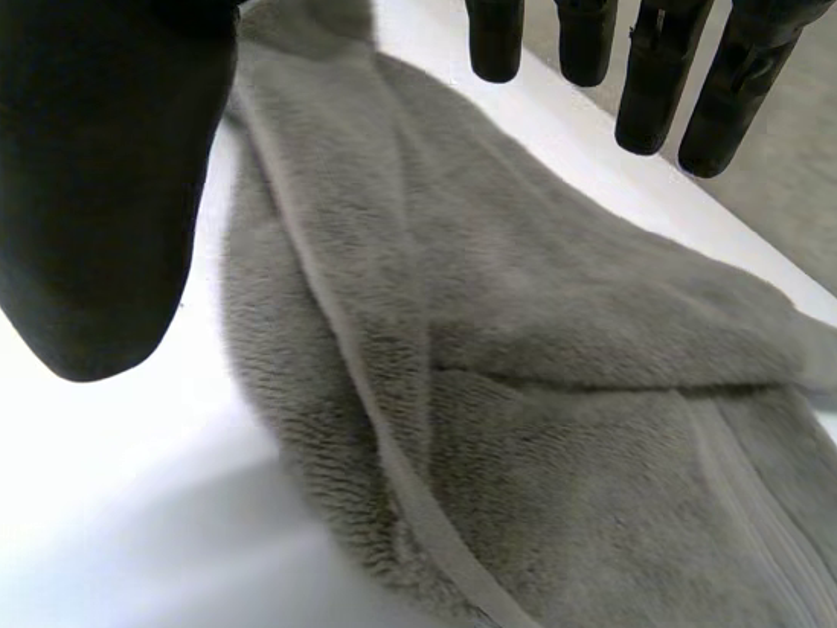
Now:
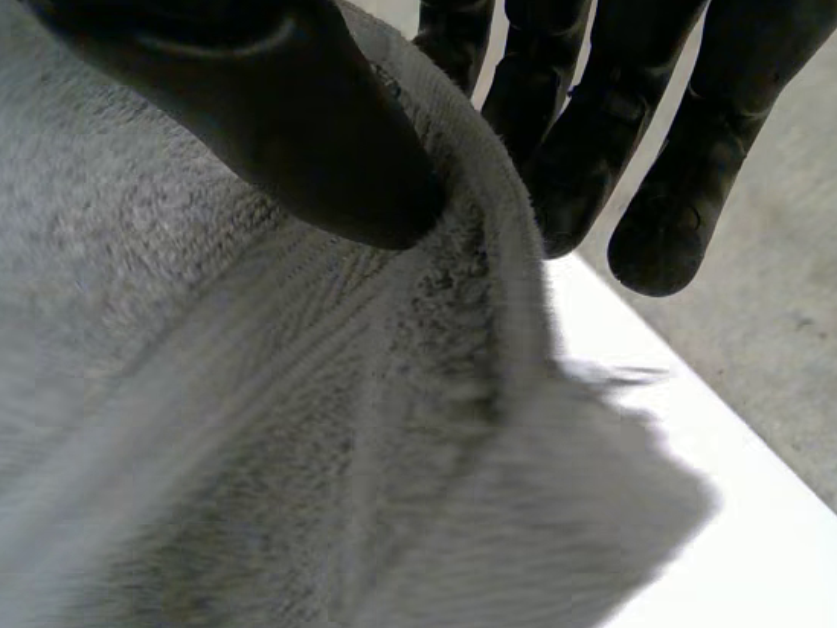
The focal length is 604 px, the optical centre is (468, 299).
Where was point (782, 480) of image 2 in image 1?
out of view
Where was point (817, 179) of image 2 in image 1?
out of view
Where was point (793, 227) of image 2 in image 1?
out of view
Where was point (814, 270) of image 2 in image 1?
out of view
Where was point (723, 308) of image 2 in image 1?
out of view
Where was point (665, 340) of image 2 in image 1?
out of view
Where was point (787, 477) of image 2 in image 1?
out of view
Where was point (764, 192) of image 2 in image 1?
out of view
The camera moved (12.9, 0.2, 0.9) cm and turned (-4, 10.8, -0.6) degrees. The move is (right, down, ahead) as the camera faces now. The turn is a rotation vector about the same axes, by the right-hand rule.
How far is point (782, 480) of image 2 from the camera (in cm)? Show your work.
Same point in image 1: out of view, so can't triangulate
Depth ~ 54.7 cm
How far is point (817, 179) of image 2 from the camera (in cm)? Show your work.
Same point in image 1: out of view, so can't triangulate
Depth ~ 51.7 cm
